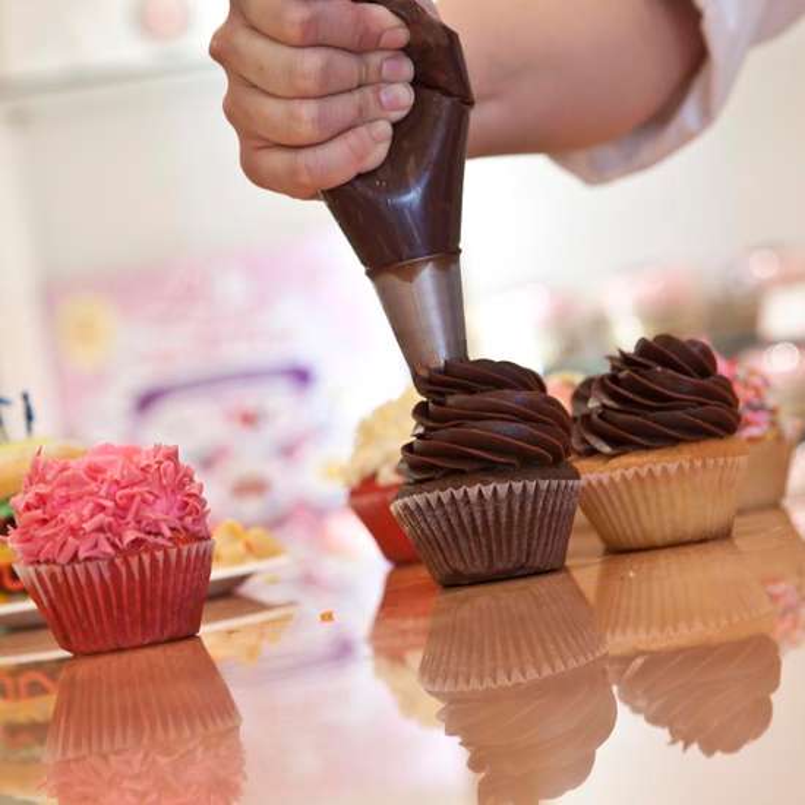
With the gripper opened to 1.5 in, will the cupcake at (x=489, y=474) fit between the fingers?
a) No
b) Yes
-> a
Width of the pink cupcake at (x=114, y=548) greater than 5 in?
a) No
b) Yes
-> a
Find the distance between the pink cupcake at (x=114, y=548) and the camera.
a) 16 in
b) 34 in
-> b
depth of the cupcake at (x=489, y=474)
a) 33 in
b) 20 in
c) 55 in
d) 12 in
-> a
